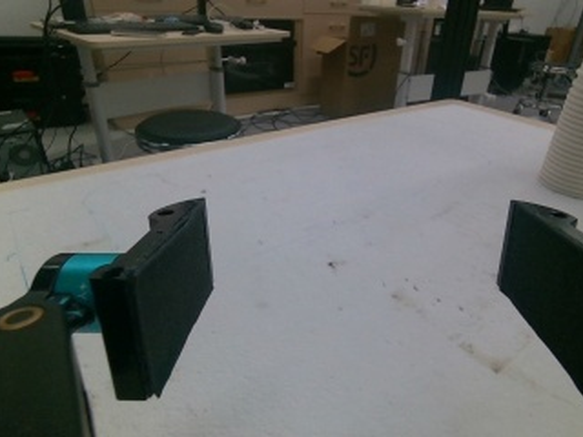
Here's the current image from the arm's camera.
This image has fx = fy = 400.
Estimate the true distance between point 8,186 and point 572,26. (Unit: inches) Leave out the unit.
169.2
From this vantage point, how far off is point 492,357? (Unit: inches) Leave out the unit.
8.0
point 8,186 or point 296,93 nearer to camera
point 8,186
